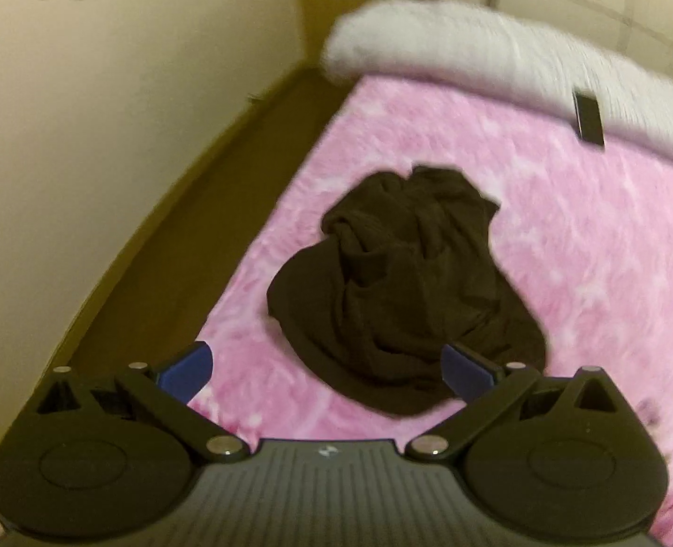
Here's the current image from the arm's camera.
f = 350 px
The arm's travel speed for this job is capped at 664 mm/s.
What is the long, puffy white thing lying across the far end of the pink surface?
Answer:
It looks like a rolled-up white quilt or a long pillow.
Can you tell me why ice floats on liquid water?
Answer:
Ice floats because water expands as it freezes, making ice less dense than liquid water.
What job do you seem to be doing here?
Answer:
Picking up or folding a dark cloth.
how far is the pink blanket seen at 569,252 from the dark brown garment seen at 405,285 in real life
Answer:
~33.2 cm
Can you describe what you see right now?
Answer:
I see a crumpled dark brown cloth on a pink patterned bed, with a puffy white roll and a small black object at the far end, a pale wall on the left, and my gripper in front.
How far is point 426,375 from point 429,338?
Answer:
Roughly 4.0 cm.
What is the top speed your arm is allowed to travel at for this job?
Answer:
My arm may travel at up to 664 mm/s.
